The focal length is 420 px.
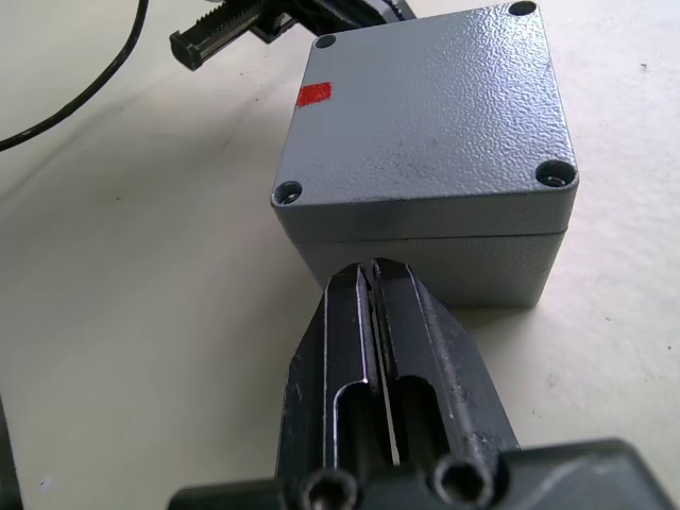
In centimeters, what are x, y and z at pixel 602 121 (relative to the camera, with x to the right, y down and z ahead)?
(9.7, -4.8, 15.3)

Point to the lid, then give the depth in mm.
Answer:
(424, 117), 100 mm

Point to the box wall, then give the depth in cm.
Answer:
(466, 266), 10.3 cm

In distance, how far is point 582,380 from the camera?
110 mm

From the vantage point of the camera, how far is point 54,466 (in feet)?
0.456

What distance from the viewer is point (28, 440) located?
0.146 metres

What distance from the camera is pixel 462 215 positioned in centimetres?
9.1

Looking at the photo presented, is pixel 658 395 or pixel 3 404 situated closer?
pixel 658 395

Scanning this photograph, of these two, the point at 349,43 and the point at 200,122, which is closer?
the point at 349,43

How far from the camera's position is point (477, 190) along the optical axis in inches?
3.35

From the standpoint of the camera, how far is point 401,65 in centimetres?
11.5

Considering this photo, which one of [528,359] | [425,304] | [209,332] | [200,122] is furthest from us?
[200,122]

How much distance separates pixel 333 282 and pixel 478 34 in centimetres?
7.9

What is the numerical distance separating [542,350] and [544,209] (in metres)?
0.050

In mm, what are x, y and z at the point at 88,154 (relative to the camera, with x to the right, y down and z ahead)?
(-140, -54, 228)

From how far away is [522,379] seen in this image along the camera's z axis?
113mm

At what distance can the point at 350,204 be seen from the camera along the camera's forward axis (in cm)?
9.3

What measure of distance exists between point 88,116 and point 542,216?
0.260 metres
